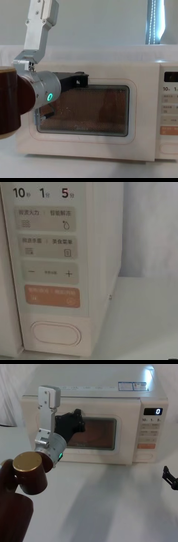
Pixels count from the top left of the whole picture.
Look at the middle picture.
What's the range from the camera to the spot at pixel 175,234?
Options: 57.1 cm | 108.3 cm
57.1 cm
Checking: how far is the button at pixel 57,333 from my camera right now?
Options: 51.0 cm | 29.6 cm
29.6 cm
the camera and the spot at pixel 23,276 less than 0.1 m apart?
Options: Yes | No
No
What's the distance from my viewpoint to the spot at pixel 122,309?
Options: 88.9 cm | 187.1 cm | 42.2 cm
42.2 cm
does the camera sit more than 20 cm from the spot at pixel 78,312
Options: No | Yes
Yes
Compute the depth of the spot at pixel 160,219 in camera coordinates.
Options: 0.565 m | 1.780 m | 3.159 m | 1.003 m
0.565 m
